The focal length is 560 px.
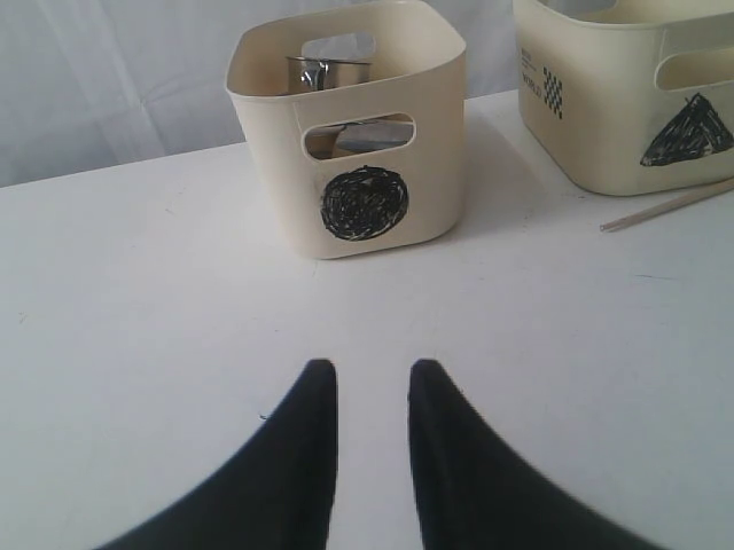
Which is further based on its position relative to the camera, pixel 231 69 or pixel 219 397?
pixel 231 69

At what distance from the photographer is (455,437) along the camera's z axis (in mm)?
95

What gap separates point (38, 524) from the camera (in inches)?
11.79

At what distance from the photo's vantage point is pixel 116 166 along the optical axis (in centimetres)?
71.6

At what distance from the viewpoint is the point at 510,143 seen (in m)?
0.611

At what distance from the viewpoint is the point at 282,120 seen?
0.383 meters

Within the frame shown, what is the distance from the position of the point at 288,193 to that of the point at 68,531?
0.249m

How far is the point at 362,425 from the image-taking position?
328 millimetres

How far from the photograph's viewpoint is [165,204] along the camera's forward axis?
0.608 m

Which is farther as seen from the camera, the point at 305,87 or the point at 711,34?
the point at 305,87

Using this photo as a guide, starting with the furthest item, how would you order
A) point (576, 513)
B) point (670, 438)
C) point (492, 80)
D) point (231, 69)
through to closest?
point (492, 80), point (231, 69), point (670, 438), point (576, 513)

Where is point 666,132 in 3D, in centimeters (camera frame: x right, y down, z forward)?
(23.3, -9.1, 44.1)

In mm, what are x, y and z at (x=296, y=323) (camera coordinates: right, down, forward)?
(-51, 55, 416)

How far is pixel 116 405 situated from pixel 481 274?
0.888 feet

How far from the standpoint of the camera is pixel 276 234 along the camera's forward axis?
52.4cm

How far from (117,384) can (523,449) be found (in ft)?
1.200

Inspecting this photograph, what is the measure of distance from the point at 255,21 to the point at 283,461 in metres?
0.688

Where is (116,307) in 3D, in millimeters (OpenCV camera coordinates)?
(-203, 47, 464)

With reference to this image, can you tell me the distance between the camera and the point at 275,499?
79 mm

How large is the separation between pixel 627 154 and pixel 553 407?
237 millimetres

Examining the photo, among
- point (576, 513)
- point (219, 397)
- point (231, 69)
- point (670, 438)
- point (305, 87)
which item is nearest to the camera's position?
point (576, 513)

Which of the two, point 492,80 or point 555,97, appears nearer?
point 555,97

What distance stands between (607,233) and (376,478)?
278 millimetres
